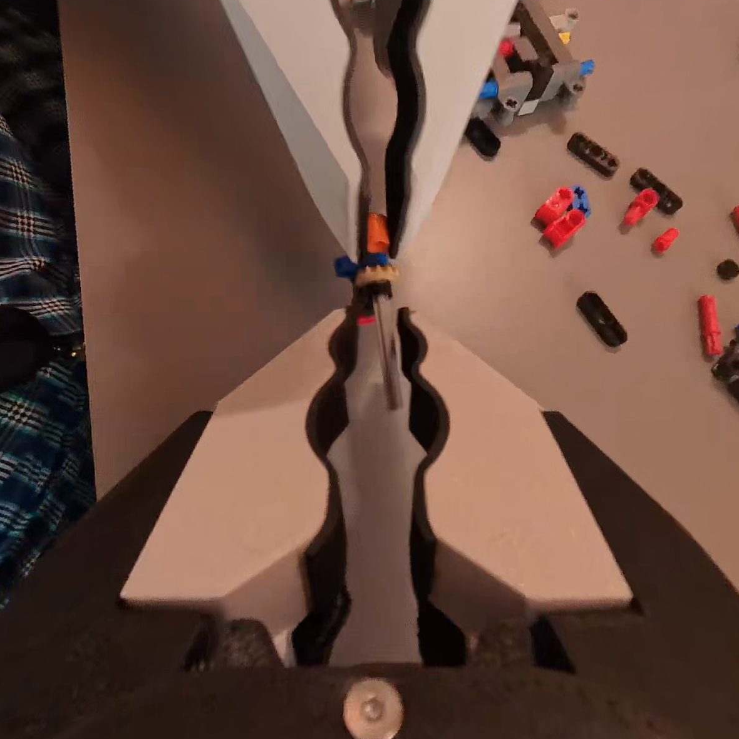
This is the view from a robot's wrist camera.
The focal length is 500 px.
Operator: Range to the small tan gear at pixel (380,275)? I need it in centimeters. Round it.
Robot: ~14 centimeters
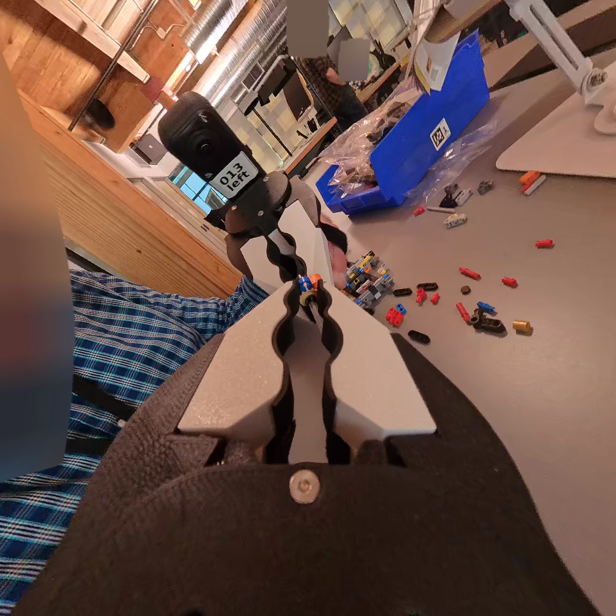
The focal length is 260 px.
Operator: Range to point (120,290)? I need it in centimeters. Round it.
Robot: ~39 centimeters
